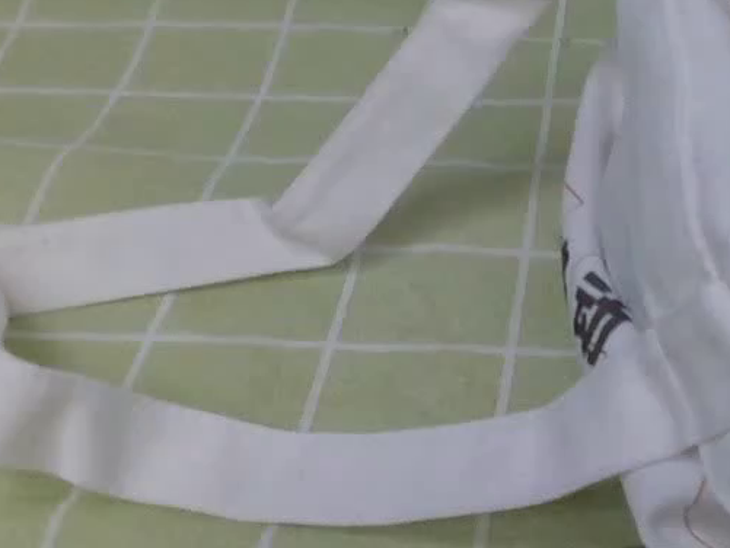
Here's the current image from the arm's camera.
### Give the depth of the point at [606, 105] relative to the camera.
29.6 cm

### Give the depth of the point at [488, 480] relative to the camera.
28.4 cm

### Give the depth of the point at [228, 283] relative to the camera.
37.5 cm

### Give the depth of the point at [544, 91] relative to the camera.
42.6 cm

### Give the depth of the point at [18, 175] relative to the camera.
41.8 cm

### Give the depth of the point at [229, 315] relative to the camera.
36.4 cm

